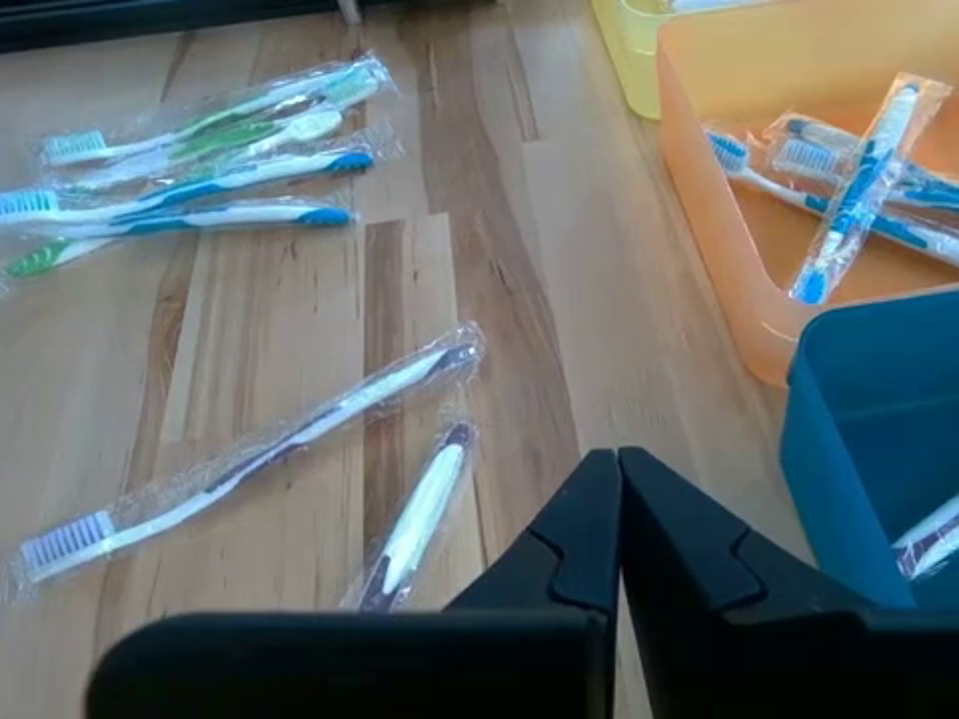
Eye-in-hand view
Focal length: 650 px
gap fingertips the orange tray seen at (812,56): 32cm
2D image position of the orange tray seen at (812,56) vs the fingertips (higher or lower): Higher
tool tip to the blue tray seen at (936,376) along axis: 14cm
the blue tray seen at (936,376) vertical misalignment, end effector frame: Down by 4cm
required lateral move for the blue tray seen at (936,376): Right
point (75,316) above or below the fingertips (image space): Above
